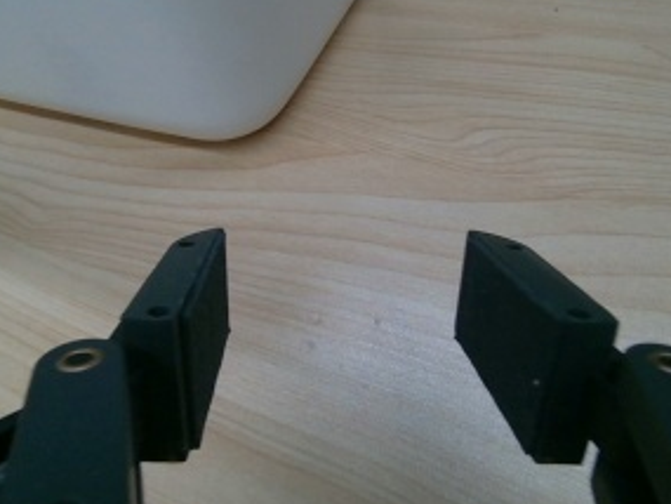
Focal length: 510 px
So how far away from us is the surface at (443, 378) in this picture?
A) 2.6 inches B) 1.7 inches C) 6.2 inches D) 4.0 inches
C
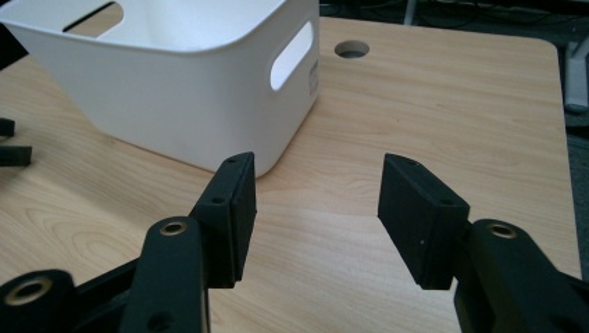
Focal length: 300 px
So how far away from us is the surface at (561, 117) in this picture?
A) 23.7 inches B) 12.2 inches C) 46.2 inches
B
